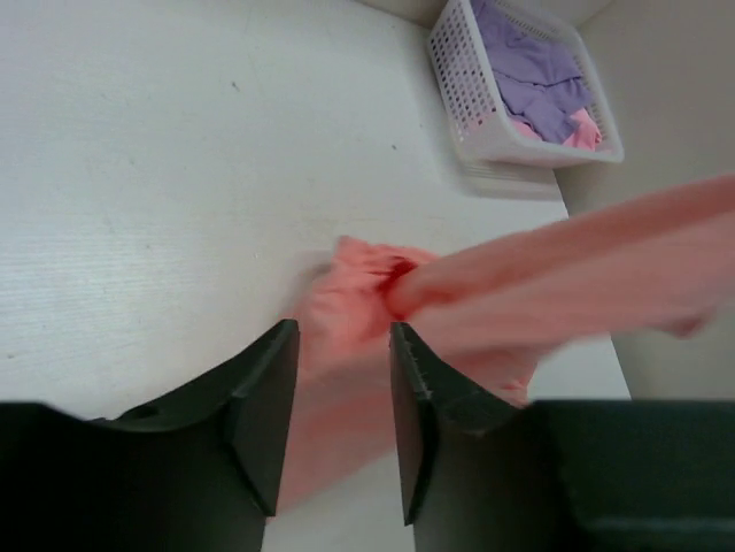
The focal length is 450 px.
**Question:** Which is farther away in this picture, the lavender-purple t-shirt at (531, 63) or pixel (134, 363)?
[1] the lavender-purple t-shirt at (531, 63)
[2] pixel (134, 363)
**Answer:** 1

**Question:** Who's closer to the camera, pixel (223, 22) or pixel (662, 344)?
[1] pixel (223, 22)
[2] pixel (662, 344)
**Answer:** 1

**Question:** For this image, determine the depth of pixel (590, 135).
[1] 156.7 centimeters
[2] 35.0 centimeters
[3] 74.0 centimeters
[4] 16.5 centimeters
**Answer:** 3

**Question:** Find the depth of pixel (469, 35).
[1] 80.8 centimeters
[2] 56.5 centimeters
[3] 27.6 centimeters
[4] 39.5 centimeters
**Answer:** 2

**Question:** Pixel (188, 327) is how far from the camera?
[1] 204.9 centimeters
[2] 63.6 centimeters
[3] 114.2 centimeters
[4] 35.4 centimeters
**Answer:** 4

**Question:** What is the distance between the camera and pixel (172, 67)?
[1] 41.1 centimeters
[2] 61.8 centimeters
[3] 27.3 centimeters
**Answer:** 1

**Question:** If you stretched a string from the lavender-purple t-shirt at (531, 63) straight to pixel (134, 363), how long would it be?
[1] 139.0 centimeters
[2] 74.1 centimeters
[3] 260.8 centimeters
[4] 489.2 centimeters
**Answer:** 2

